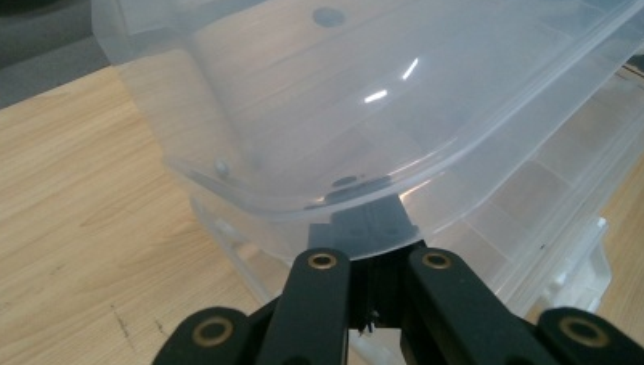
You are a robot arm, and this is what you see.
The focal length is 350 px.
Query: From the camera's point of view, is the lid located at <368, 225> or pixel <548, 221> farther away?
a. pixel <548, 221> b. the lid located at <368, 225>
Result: a
